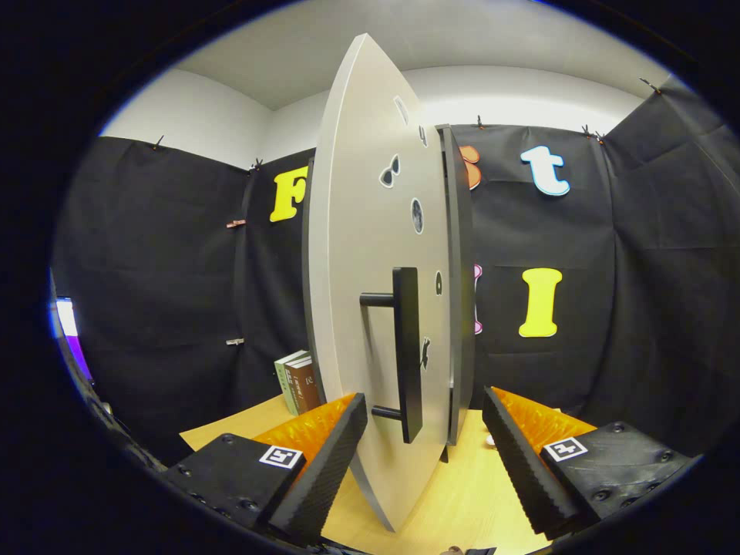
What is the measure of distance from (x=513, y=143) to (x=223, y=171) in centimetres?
154.4

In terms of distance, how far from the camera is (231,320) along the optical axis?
1256 mm

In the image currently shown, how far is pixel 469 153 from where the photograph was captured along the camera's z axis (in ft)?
2.694

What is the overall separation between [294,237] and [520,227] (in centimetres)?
100.3

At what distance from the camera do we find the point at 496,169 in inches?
30.65

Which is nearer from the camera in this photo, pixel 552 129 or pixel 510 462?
pixel 510 462

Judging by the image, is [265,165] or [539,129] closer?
[539,129]

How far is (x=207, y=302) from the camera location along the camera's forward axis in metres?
1.145

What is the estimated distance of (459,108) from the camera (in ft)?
2.890

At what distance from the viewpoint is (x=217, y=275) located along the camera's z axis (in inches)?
47.96

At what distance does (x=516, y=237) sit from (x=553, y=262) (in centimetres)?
16.7

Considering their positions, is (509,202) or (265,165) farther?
(265,165)

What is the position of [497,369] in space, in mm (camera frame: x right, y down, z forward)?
(450, 388, 775)

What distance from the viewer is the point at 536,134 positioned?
69.7cm

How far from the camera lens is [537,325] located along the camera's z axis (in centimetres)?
72.0

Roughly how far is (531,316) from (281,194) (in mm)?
1354

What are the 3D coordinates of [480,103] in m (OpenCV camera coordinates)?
(0.454, -0.962, 0.833)
